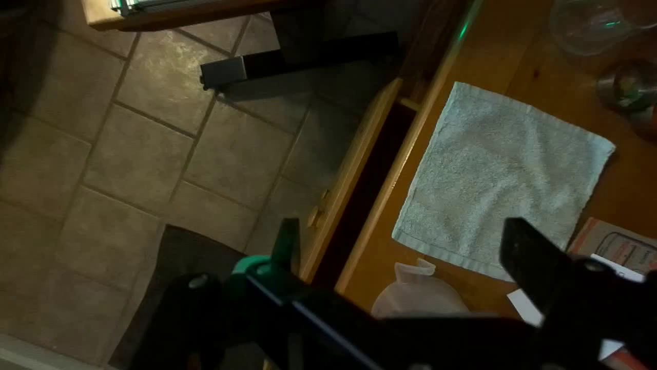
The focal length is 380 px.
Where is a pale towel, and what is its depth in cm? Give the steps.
Pixel: (511, 165)
Endpoints: (468, 269), (537, 109)
Size in pixels = √((537 − 468)² + (269 − 109)²) = 174 px
True size ≈ 21.8 cm
Distance from the camera = focal length × true size / size in pixels = 380 × 21.8 / 174 = 47.6 cm
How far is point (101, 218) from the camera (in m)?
1.410
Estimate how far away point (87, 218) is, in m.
1.407
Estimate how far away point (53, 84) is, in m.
1.331
